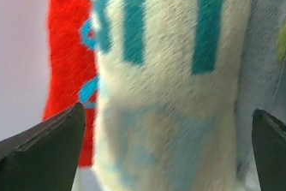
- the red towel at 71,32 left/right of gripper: left
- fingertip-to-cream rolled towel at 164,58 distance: 3 cm
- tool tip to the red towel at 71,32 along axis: 5 cm
